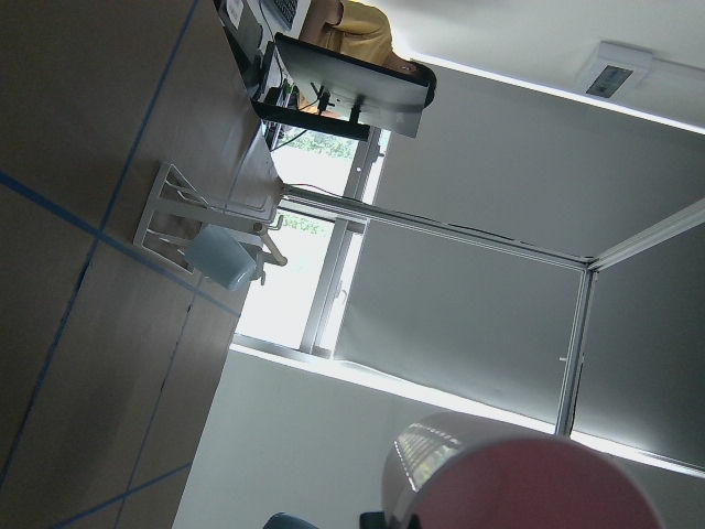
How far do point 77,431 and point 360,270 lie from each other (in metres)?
1.99

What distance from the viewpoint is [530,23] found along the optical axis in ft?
7.64

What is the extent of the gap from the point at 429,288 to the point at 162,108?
6.683ft

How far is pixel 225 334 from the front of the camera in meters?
1.32

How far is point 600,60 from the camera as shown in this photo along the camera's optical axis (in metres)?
2.31

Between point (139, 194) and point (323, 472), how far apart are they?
6.665 feet

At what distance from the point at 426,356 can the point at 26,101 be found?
228.0 centimetres

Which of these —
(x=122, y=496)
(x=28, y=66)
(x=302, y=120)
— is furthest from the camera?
(x=302, y=120)

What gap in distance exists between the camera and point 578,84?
2.54m

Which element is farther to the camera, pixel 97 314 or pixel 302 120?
pixel 302 120

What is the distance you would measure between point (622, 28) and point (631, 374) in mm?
1620

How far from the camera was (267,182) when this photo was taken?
4.342ft

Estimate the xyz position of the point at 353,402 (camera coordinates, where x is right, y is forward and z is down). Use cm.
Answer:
(0.0, 247.5, 65.4)

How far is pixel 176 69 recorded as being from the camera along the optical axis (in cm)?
72.8

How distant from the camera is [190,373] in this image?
112.2 centimetres

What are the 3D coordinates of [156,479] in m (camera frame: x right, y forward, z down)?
(-0.420, 1.095, 0.455)

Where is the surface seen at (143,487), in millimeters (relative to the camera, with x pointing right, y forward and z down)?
(-422, 1032, 445)

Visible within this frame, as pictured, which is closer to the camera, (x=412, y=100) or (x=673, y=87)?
(x=412, y=100)

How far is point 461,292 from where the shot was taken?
102.72 inches

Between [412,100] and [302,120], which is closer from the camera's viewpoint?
[412,100]

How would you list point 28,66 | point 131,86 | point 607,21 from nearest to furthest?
point 28,66
point 131,86
point 607,21

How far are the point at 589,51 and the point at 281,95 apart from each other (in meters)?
1.67

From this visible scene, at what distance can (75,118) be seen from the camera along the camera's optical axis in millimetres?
544
